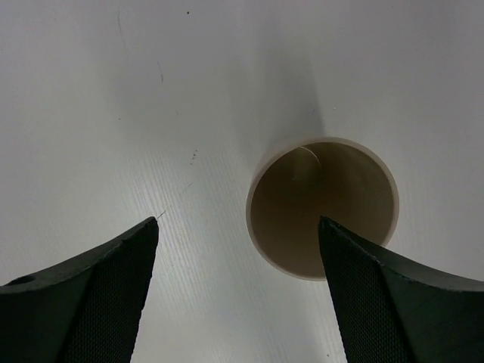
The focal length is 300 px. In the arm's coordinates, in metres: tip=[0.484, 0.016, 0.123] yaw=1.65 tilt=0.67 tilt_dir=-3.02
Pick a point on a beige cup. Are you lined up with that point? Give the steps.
Beige cup: pixel (330, 177)
Spot straight below the gripper: (241, 182)
Error right in the image ≈ 0.071 m
Error up in the image ≈ 0.007 m
Image right, in the arm's axes = (cos(yaw), sin(yaw)) = (cos(1.65), sin(1.65)) = (-0.079, 0.997)
Image up, in the arm's axes = (-sin(yaw), cos(yaw)) = (-0.997, -0.079)
Move = error right * image right + error up * image up = 0.071 * (-0.079, 0.997) + 0.007 * (-0.997, -0.079) = (-0.013, 0.070) m
New position = tip + move = (0.484, 0.016) + (-0.013, 0.070) = (0.471, 0.086) m
Distance to move = sqrt((-0.013)^2 + 0.070^2) = 0.071 m
Lined up (within 0.02 m)? 0.071 >= 0.02, so no
